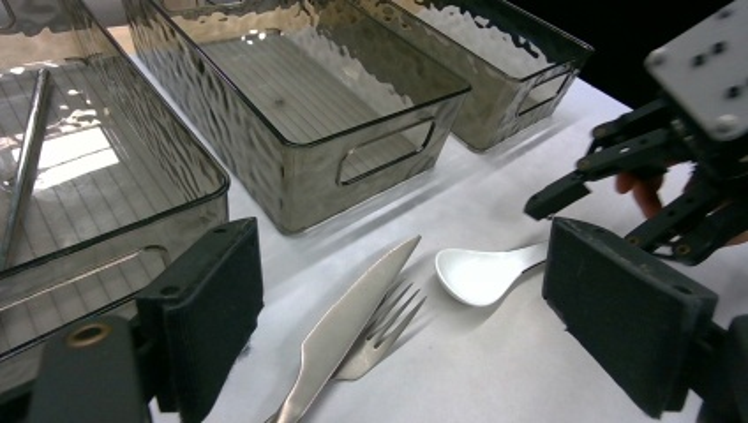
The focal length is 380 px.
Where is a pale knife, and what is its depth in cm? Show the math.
Position in the image: (336, 330)
Edges: (323, 316), (355, 337)
Size in pixels = sqrt((355 - 323)**2 + (337 - 316)**2) = 38 px
True size ~ 2.0 cm
Depth = focal length * true size / size in pixels = 380 * 2.0 / 38 = 20.0 cm
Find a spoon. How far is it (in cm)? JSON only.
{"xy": [478, 274], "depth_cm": 25.0}
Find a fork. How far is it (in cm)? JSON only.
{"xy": [374, 341], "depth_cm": 21.2}
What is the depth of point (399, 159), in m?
0.28
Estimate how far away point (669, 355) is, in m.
0.07
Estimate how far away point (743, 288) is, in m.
0.30
